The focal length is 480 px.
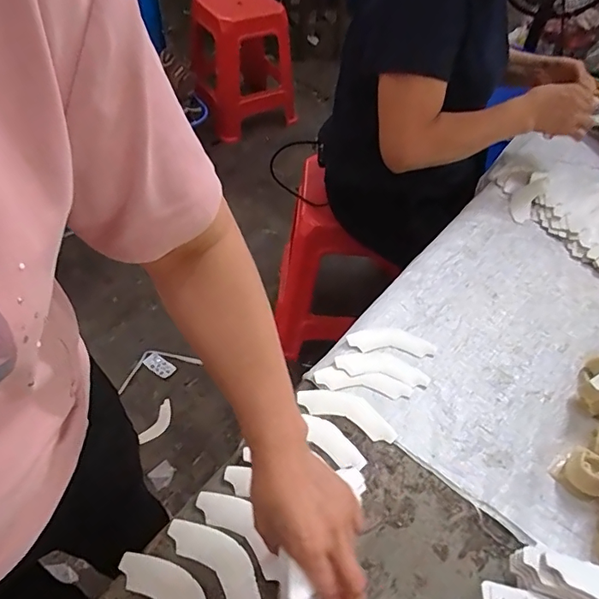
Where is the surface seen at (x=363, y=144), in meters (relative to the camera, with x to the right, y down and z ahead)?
(0.107, -0.260, 0.803)

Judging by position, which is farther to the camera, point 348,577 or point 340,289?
point 340,289

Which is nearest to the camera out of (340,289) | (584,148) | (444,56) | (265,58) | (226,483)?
(226,483)

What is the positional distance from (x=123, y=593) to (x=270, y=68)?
2.355 metres

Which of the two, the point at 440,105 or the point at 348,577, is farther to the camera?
the point at 440,105

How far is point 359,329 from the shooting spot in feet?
2.025

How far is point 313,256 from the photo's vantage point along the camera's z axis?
1.148 meters

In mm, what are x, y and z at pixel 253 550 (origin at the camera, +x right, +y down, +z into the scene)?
(-43, 235, 449)

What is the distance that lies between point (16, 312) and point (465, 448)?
48.2cm

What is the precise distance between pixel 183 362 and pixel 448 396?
36.66 inches

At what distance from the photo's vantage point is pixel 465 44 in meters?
0.713

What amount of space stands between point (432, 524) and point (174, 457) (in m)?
0.865

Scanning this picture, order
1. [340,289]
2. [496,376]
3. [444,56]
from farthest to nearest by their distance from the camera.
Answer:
[340,289] → [444,56] → [496,376]

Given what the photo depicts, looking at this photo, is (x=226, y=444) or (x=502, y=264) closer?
(x=502, y=264)

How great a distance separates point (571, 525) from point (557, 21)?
1502 millimetres

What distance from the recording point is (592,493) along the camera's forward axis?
498mm

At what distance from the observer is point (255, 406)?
0.365 meters

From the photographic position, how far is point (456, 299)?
68.8cm

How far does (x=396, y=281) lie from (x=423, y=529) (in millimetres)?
343

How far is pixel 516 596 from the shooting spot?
0.399m

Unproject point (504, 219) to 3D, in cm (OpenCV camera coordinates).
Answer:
(35.2, -13.7, 82.5)

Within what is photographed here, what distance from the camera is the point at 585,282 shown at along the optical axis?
2.430 feet

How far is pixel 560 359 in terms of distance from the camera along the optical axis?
2.066 feet
